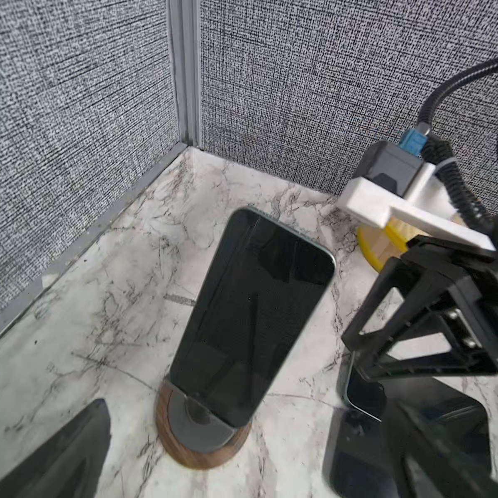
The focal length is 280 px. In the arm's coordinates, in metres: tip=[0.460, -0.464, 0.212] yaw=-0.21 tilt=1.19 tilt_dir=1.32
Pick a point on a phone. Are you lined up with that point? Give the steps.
Phone: pixel (270, 274)
Where the gripper would land if lowered vertically: (221, 478)
Gap right in the image ≈ 0.020 m
Gap up in the image ≈ 0.079 m
Image right, in the arm's axes = (cos(yaw), sin(yaw)) = (cos(-0.21), sin(-0.21)) = (0.978, -0.208)
Image up, in the arm's axes = (-sin(yaw), cos(yaw)) = (0.208, 0.978)
Move = gap right * image right + gap up * image up = 0.020 * (0.978, -0.208) + 0.079 * (0.208, 0.978) = (0.036, 0.073) m
New position = tip + move = (0.460, -0.464) + (0.036, 0.073) = (0.496, -0.391) m
Length of the move = sqrt(0.036^2 + 0.073^2) = 0.081 m
Lined up (within 0.02 m)? 0.081 >= 0.02, so no
